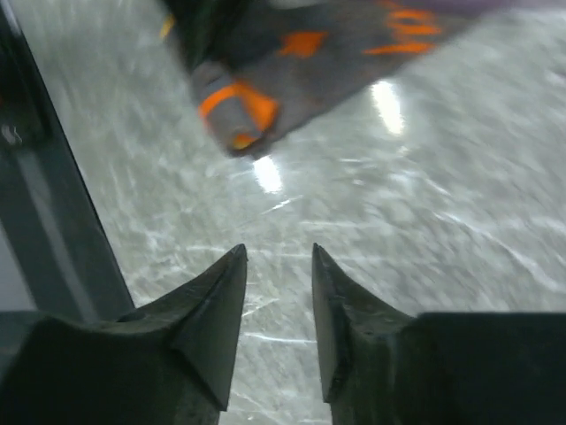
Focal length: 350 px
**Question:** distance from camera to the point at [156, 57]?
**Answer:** ~32.7 cm

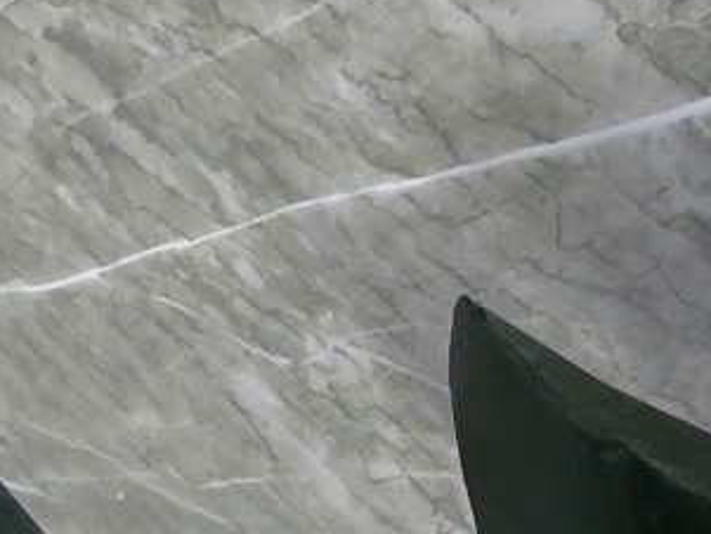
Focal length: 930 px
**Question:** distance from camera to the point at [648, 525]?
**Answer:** ~8.1 cm

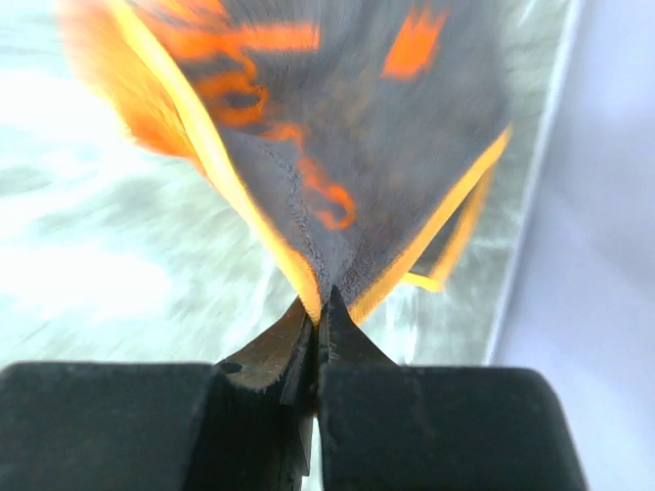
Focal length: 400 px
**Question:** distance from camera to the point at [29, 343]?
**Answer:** ~24.7 cm

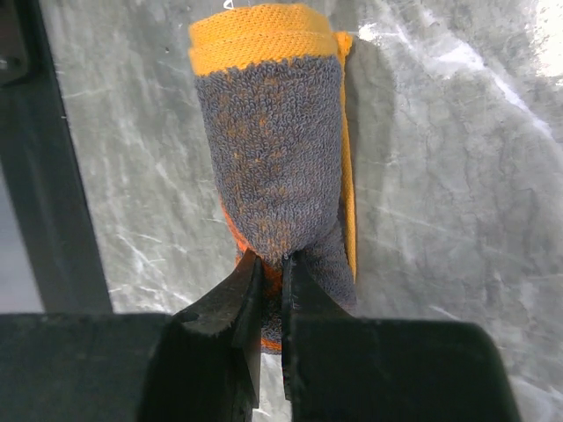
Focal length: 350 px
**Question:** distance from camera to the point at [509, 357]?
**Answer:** ~13.8 cm

